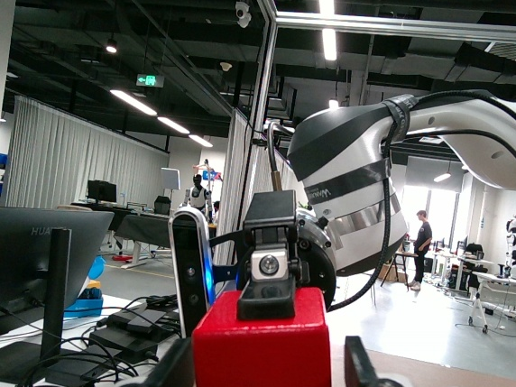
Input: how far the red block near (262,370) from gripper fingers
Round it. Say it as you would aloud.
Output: Three centimetres.
